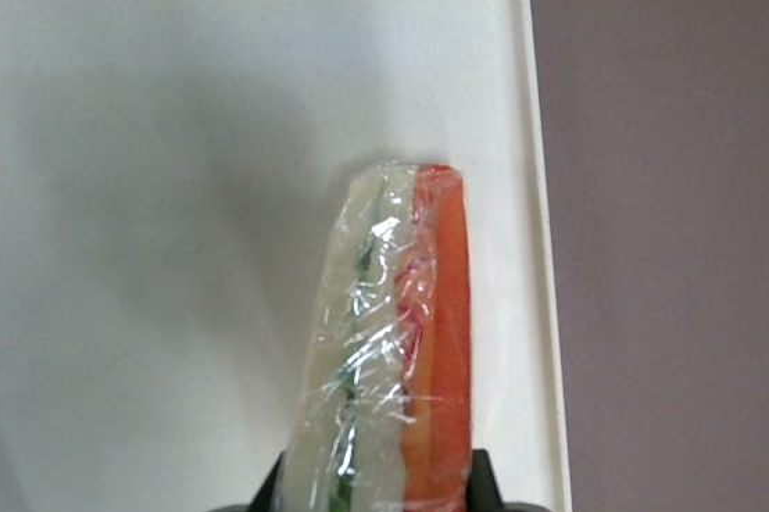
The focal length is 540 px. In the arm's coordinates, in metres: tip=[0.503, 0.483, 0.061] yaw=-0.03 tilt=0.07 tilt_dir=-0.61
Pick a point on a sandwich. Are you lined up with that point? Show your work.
Sandwich: pixel (386, 371)
Going straight down, the gripper lands at: (389, 471)
Offset right in the picture ≈ 0.000 m
Offset up in the picture ≈ 0.034 m
Picture right, in the arm's axes = (cos(yaw), sin(yaw)) = (cos(-0.03), sin(-0.03)) = (1.000, -0.030)
Picture up, in the arm's axes = (-sin(yaw), cos(yaw)) = (0.030, 1.000)
Move = offset right * picture right + offset up * picture up = 0.000 * (1.000, -0.030) + 0.034 * (0.030, 1.000) = (0.001, 0.034) m
Goal = tip + move = (0.503, 0.483) + (0.001, 0.034) = (0.504, 0.517) m
Length of the move = sqrt(0.001^2 + 0.034^2) = 0.034 m
Lined up (within 0.02 m)? 0.034 >= 0.02, so no
